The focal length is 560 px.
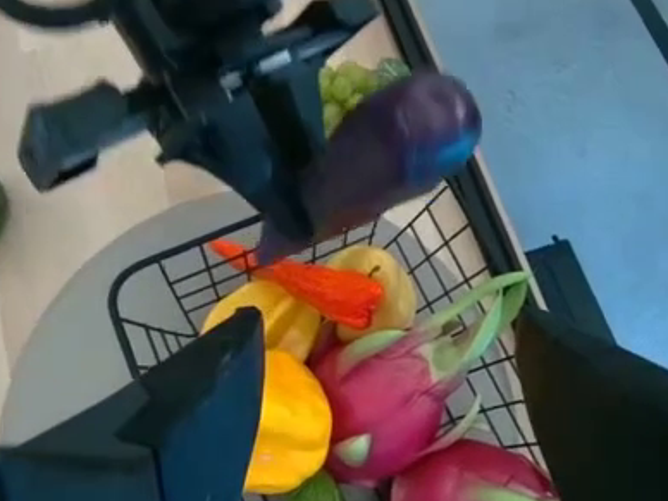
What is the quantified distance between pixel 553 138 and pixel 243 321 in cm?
149.6

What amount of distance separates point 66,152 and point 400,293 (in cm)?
24.0

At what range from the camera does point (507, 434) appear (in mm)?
424

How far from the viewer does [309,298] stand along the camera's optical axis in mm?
369

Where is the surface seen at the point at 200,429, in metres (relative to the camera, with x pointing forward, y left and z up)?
(0.070, 0.017, -0.022)

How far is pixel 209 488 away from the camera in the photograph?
0.247 feet

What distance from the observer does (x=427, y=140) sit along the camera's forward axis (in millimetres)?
180

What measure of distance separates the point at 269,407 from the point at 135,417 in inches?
9.49

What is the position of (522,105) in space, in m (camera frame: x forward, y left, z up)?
(1.468, -0.494, 0.380)

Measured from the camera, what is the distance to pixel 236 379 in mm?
86

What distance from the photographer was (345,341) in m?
0.381

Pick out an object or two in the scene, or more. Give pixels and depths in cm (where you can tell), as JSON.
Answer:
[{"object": "carrot", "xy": [321, 288], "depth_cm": 36.1}, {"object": "dark purple eggplant", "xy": [389, 142]}, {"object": "yellow pepper", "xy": [279, 412], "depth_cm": 29.7}]

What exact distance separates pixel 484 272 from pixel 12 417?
377 millimetres

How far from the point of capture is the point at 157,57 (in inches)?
8.15

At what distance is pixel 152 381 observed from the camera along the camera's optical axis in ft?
0.242

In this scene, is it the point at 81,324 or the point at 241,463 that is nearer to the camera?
the point at 241,463

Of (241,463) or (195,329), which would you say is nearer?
(241,463)

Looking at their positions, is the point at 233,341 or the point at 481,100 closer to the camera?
the point at 233,341
